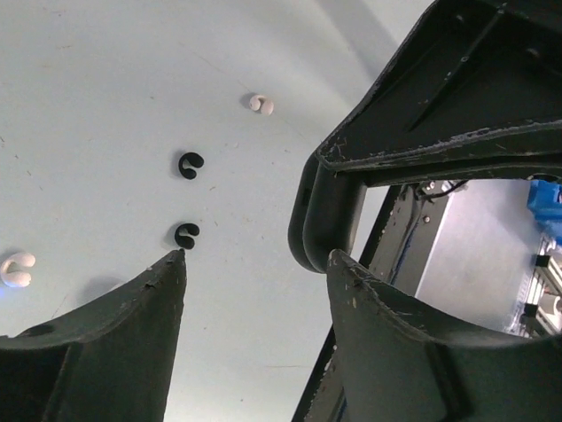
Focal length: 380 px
### How far left or right should I steer the arm to line up with the glossy white earbud near [17, 279]? A rough figure will do.
That's 189 mm left.

### How far in the gripper's pointing direction does the glossy white earbud near [17, 279] lie beyond the fingertips? A rough figure will do.
69 mm.

